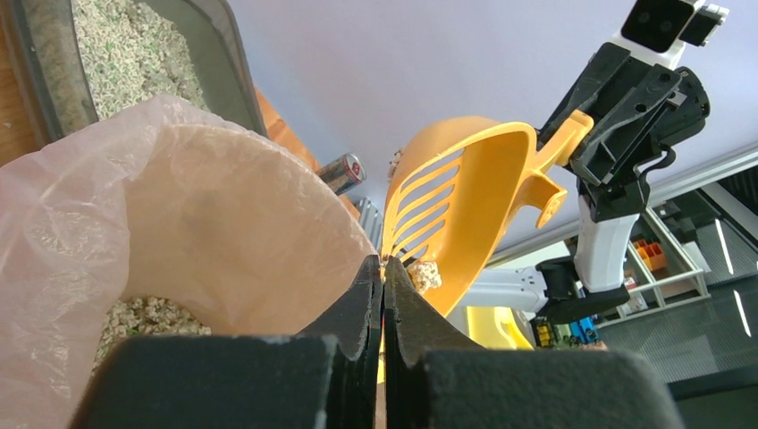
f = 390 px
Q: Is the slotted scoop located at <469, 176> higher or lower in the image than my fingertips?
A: higher
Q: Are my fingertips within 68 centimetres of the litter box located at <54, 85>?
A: yes
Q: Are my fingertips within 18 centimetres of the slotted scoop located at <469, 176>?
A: yes
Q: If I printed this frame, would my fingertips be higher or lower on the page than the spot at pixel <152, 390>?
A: higher
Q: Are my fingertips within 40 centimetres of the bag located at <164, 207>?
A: yes
